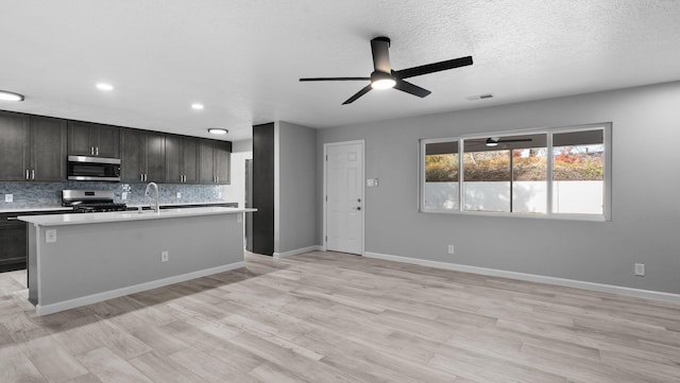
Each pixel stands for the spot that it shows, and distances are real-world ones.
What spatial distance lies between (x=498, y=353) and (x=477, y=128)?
3.28m

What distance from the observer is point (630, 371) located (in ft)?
7.19

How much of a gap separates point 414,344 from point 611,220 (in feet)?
10.2

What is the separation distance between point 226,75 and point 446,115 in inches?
128

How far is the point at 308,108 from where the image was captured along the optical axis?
485 centimetres

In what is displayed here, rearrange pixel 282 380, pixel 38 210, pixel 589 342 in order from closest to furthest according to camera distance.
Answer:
pixel 282 380
pixel 589 342
pixel 38 210

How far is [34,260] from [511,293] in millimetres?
5171

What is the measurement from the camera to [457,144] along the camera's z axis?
502cm

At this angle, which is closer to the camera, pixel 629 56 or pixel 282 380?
pixel 282 380

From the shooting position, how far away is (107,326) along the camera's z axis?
2.85 metres

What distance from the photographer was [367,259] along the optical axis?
18.5 feet

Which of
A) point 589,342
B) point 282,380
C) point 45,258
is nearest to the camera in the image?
point 282,380

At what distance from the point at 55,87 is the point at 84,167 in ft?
7.29

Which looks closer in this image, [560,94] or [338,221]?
[560,94]

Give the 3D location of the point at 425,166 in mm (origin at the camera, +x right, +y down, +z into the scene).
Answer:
(1392, -415, 5289)

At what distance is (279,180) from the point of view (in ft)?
18.8

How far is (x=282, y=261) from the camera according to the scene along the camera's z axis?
543 cm

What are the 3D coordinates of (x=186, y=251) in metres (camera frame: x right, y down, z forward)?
(-2.04, 0.81, 4.32)

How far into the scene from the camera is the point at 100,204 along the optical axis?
5.81 meters

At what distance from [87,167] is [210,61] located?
4.12 metres

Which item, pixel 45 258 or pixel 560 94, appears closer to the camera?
pixel 45 258

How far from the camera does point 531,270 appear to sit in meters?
4.34

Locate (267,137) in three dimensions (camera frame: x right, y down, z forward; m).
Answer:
(-1.32, -0.98, 5.90)
